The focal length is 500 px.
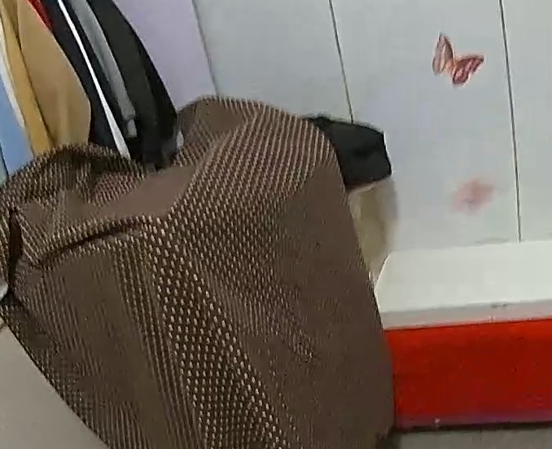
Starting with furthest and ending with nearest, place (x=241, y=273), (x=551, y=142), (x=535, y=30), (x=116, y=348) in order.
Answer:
(x=551, y=142)
(x=535, y=30)
(x=116, y=348)
(x=241, y=273)

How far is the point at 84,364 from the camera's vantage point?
850 millimetres

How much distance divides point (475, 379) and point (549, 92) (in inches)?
28.11

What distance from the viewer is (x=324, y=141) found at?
97.9cm

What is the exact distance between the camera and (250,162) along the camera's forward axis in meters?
0.823

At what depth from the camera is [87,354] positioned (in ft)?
2.704

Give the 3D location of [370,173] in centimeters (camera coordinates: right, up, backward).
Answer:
(20.9, 11.9, -113.7)

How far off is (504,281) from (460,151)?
35.2 cm

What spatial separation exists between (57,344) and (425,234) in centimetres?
95.8

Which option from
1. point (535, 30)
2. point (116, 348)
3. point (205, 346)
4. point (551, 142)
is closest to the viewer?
point (205, 346)

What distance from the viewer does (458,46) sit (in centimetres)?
110.1

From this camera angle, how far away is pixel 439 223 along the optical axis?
129.7 cm

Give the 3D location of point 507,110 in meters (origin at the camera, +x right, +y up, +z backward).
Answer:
(0.535, 0.299, -1.113)

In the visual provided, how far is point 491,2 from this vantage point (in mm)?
1028

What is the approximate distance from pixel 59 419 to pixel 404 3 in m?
1.167

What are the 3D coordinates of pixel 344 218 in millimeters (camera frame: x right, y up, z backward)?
(133, 11, -975)

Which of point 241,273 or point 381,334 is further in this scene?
point 381,334

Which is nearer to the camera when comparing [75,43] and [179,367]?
[179,367]

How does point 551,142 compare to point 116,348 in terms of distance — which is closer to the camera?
point 116,348

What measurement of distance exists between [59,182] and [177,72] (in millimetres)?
486

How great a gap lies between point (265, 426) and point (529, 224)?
2.971 feet

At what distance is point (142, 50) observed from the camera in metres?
1.243

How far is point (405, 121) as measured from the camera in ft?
4.022
